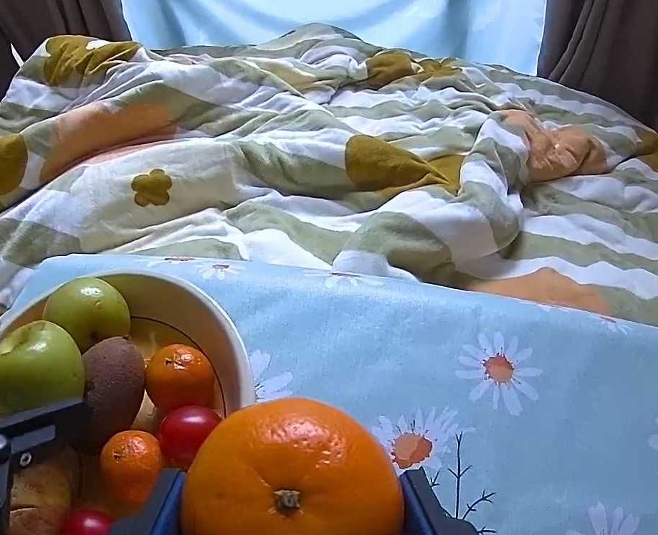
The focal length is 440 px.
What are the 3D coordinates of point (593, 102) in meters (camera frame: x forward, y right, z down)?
(0.961, 0.693, -0.478)

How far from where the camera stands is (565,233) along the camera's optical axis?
2.015 feet

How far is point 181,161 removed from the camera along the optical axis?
65.7cm

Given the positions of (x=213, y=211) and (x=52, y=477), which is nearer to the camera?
(x=52, y=477)

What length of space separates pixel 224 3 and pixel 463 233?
1.211 meters

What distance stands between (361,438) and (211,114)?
806 millimetres

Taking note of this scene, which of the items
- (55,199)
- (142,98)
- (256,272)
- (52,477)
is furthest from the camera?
(142,98)

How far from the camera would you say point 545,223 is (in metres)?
0.636

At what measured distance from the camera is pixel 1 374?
5.87 inches

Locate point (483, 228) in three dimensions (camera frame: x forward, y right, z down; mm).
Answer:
(512, 186, -53)

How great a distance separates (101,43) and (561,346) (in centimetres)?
106.5

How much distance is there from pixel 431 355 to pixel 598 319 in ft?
0.454

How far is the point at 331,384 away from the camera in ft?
0.783

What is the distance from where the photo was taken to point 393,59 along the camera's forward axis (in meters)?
0.991

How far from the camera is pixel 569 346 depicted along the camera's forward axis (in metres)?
0.255

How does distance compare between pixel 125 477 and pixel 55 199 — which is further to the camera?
pixel 55 199

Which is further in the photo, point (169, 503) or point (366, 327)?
point (366, 327)

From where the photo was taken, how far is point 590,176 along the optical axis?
0.712 m

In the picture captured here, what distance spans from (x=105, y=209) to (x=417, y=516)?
659 millimetres

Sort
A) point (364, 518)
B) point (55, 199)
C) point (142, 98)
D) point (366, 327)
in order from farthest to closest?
point (142, 98) > point (55, 199) > point (366, 327) > point (364, 518)

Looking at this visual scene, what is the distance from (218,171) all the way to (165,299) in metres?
0.437

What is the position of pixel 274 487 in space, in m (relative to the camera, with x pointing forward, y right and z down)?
(0.086, -0.012, 0.047)

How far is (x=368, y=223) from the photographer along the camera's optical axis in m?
0.497
